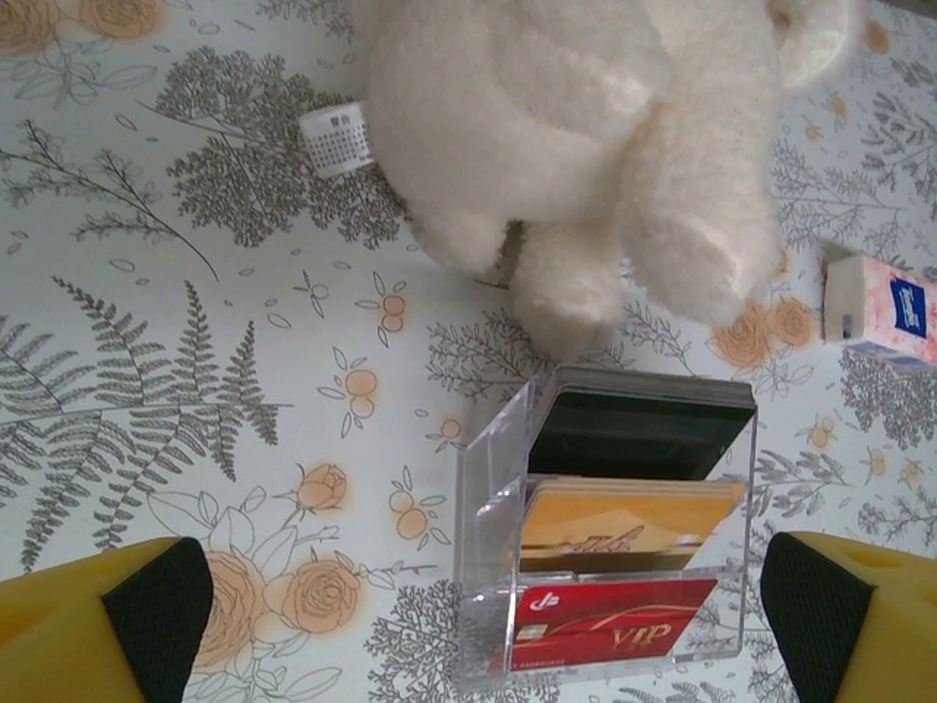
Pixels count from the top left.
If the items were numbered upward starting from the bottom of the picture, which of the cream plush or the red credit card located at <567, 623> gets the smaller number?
the red credit card
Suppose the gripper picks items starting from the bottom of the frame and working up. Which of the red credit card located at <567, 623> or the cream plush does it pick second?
the cream plush
